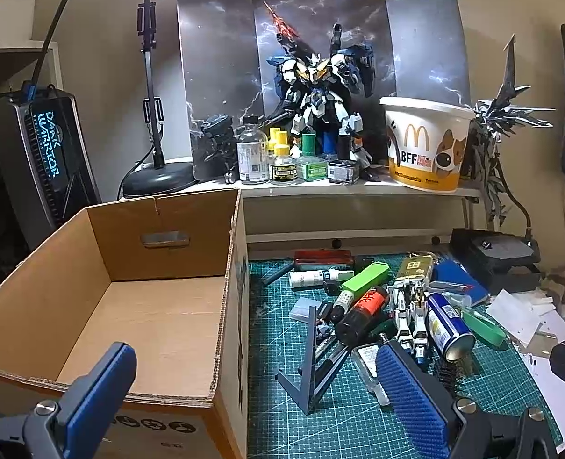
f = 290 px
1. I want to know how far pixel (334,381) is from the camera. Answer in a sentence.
From the viewpoint of this photo, pixel (334,381) is 28.6 cm away.
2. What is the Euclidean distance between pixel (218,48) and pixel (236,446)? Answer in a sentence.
The segment joining pixel (218,48) and pixel (236,446) has a length of 56.8 cm.
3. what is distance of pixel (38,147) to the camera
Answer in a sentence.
The camera sees pixel (38,147) at a depth of 33.9 cm.
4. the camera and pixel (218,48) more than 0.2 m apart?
yes
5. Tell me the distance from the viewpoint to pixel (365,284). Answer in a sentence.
In this image, the depth of pixel (365,284) is roughly 41.5 cm.
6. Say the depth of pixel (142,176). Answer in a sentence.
Measured from the camera, pixel (142,176) is 47.7 cm away.
